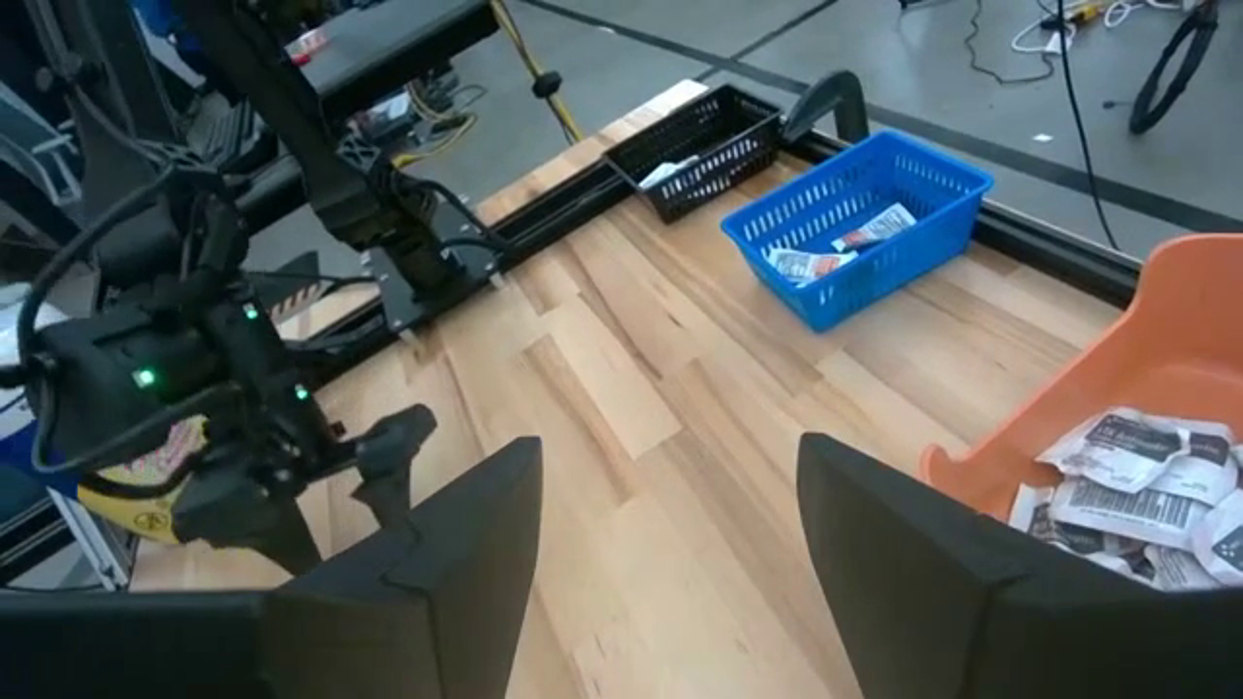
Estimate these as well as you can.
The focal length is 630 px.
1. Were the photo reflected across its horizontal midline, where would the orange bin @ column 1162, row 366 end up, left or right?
right
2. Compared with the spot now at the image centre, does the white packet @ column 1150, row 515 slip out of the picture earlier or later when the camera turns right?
later
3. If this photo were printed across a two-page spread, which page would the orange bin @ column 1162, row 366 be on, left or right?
right
